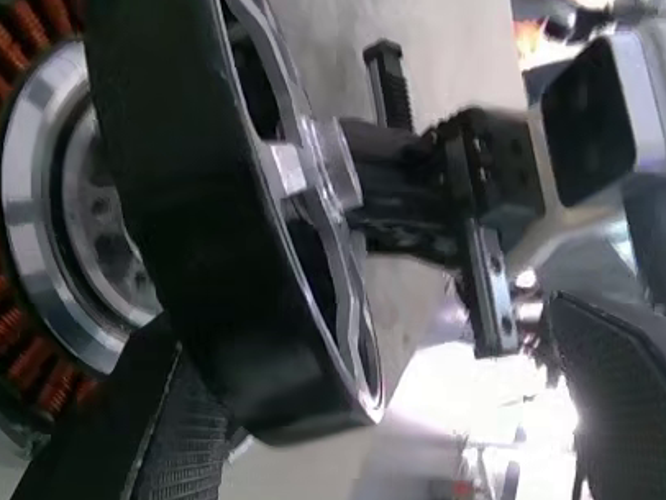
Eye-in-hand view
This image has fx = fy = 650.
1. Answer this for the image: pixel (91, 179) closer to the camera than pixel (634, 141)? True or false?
true
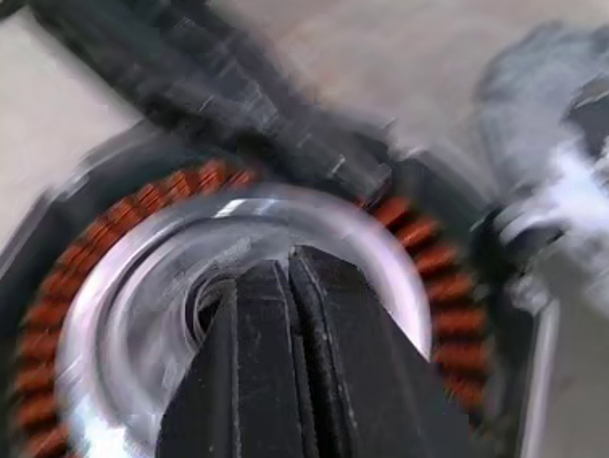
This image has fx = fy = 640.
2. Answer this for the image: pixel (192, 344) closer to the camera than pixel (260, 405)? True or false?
false
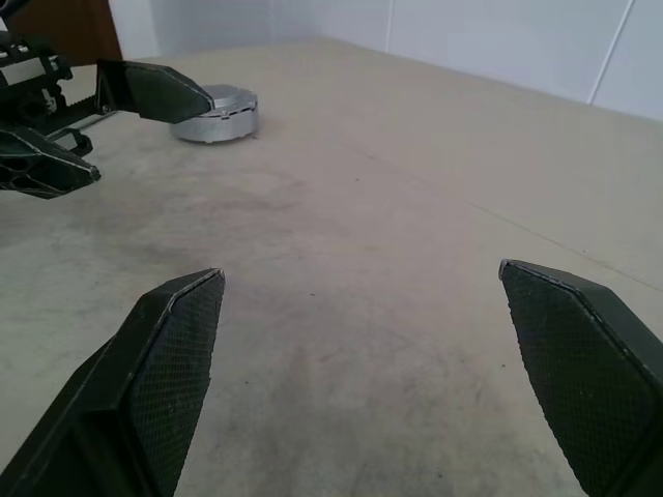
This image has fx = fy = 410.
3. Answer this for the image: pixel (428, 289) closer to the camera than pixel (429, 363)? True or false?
false
